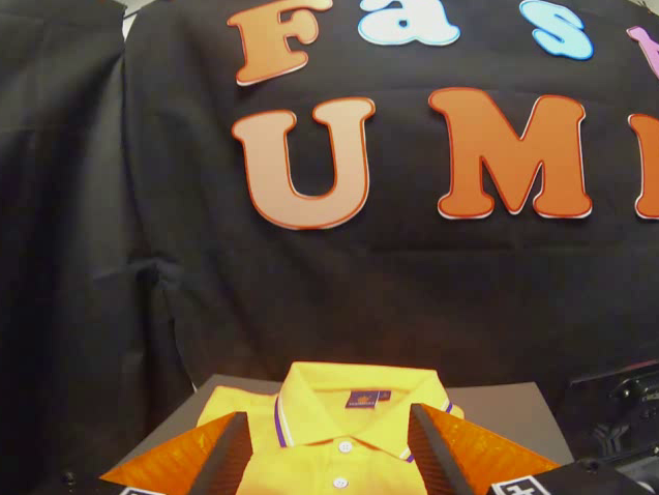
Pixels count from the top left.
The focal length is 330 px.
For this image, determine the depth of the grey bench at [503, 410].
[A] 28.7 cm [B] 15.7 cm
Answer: [A] 28.7 cm
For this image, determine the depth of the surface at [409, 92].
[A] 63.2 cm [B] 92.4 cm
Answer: [A] 63.2 cm
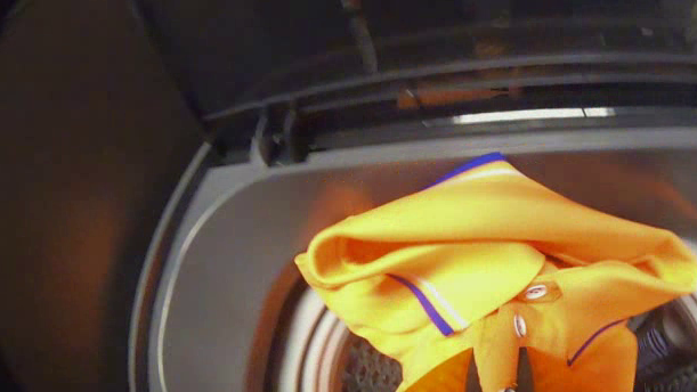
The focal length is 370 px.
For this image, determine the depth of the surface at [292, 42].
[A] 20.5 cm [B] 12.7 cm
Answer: [A] 20.5 cm
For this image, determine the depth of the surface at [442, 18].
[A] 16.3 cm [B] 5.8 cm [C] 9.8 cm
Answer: [A] 16.3 cm
